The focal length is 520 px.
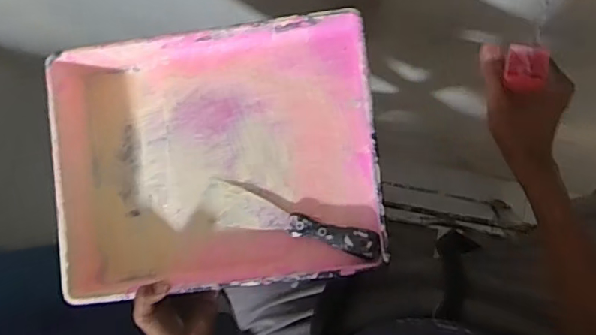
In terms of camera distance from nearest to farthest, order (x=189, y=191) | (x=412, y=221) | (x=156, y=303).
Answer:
(x=156, y=303) < (x=189, y=191) < (x=412, y=221)

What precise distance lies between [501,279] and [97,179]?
489 millimetres

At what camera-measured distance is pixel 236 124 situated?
23.74 inches

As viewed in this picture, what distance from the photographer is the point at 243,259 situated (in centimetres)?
59.3

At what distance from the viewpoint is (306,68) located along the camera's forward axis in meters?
0.589

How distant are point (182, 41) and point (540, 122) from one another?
383 mm

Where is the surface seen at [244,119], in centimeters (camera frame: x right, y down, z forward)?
(-6.2, -5.6, 60.1)

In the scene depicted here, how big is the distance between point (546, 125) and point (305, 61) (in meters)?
0.259

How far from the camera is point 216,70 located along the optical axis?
60.5 centimetres

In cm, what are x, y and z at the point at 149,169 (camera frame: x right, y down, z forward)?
(-18.1, 0.2, 63.7)

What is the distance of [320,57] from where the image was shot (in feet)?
1.926

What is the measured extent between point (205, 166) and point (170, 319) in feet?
0.569

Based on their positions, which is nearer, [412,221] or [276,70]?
[276,70]

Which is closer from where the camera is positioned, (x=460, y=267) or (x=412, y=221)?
(x=460, y=267)

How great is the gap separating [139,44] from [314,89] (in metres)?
0.202

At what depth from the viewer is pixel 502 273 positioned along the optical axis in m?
0.578

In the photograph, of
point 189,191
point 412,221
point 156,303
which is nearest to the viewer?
point 156,303

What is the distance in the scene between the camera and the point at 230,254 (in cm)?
59.7

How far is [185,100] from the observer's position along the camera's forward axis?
24.14 inches

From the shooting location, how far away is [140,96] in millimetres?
651

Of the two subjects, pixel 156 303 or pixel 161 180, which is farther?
pixel 161 180

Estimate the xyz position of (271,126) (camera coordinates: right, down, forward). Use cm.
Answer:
(-3.0, -4.7, 59.4)

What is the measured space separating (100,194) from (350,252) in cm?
32.1
